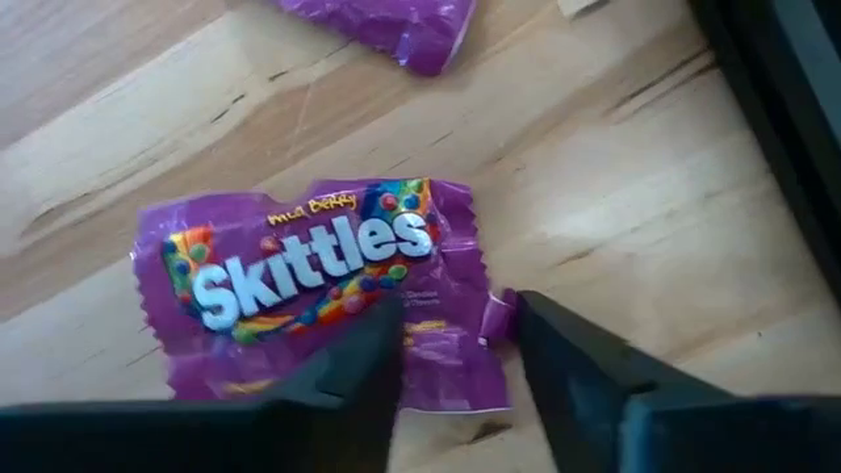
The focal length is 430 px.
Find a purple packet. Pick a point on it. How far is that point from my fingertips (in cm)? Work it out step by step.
Where the fingertips would meet: at (470, 311), depth: about 10.9 cm
Purple packet: at (260, 270), depth: about 10.2 cm
Ahead = object depth - fingertip depth = 10.2 - 10.9 = -0.7 cm
Right of the fingertips: about -5.1 cm
Down from the fingertips: about -1.1 cm
Straight-line distance = sqrt(ahead^2 + right^2 + down^2) = sqrt((-0.7)^2 + (-5.1)^2 + (-1.1)^2) = 5.3 cm
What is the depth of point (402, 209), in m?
0.098
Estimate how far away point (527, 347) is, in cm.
9.8
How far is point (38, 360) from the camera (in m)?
0.120
